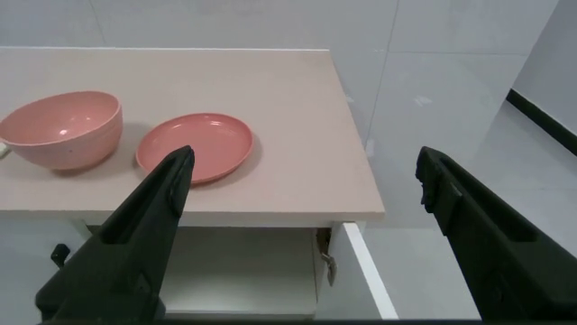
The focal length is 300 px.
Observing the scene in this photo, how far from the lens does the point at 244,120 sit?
52.5cm

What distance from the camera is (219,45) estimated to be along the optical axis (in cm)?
81.4

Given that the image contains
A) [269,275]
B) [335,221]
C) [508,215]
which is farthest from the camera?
[269,275]

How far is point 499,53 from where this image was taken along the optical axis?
83.8 cm

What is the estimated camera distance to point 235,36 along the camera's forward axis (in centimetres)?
80.2

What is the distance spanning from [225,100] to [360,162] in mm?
294

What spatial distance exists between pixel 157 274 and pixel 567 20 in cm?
225.3

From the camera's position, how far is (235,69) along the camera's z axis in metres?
0.69

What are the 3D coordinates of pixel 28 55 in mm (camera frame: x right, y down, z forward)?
(-673, -287, 763)

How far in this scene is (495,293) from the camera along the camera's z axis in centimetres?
7.8

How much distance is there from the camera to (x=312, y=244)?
0.74 m

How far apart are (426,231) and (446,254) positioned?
118 millimetres

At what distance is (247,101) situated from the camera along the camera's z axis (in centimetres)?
57.5

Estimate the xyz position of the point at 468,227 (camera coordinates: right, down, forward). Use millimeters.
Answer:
(57, 20, 91)

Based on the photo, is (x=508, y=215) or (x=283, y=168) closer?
(x=508, y=215)

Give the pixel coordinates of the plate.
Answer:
(195,147)

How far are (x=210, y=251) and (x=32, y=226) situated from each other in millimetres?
387

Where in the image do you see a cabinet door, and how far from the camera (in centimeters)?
(351, 262), 36.4 centimeters

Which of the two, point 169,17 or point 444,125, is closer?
point 169,17
